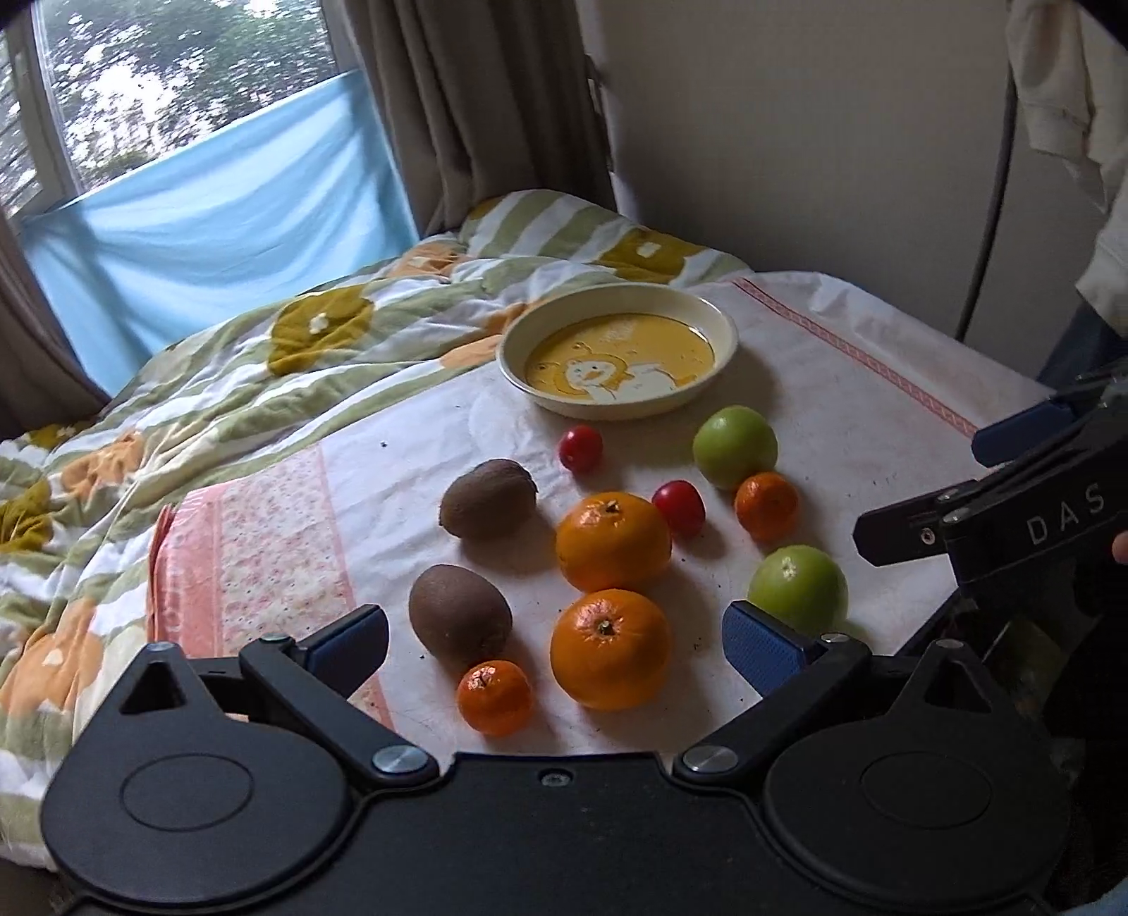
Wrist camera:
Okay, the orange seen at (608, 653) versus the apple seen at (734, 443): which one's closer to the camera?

The orange.

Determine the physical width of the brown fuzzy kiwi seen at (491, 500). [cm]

4.5 cm.

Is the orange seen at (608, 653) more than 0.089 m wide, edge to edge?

No.

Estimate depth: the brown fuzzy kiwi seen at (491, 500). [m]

0.315 m.

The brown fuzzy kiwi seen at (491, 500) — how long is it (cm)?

6.2 cm.

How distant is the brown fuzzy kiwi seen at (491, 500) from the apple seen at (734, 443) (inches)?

5.9 in.

